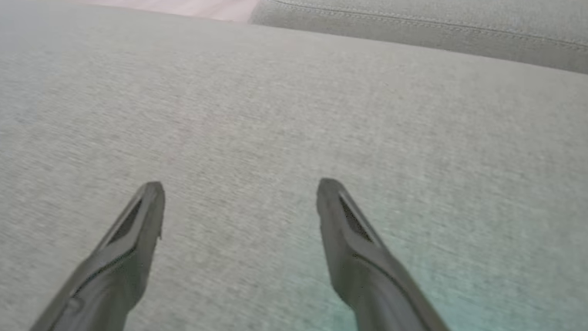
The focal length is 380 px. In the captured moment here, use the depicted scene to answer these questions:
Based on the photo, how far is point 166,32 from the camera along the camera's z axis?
279 mm

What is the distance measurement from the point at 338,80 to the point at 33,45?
21.9 centimetres

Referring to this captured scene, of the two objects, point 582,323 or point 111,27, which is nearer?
point 582,323

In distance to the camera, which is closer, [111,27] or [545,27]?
[111,27]

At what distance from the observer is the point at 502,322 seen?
114 millimetres

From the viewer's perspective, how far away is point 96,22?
0.966ft

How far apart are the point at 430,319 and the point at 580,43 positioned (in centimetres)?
47.1

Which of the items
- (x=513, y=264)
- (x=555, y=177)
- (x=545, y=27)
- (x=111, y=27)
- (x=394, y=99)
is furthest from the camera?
(x=545, y=27)

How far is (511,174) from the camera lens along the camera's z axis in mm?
163

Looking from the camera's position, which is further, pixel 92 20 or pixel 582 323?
pixel 92 20

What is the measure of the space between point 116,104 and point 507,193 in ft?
0.589

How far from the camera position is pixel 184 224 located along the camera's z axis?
130mm

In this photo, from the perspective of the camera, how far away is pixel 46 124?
0.171 meters

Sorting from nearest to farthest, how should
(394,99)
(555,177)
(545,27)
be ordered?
1. (555,177)
2. (394,99)
3. (545,27)

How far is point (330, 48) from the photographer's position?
27.1 cm

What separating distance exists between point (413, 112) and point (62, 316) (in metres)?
0.175

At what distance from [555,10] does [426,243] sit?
43.9 cm

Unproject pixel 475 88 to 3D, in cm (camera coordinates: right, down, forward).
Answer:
(10.1, -4.3, 22.9)

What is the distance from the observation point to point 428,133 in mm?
182

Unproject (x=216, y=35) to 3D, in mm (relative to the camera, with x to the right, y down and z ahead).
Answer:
(-57, -97, 277)

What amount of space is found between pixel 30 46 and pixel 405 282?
0.953 ft

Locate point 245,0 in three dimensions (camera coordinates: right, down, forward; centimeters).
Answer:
(-20.6, -70.0, 158.5)

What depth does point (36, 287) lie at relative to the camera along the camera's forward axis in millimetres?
108
